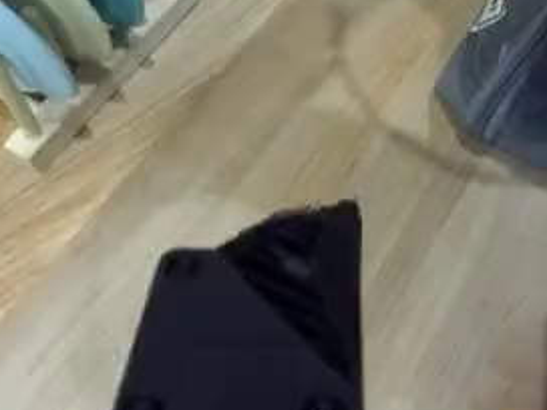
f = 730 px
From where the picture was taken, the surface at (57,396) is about 30.8 cm away.
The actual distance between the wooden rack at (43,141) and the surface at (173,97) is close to 6.5 cm.
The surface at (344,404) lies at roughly 9.8 cm from the camera.
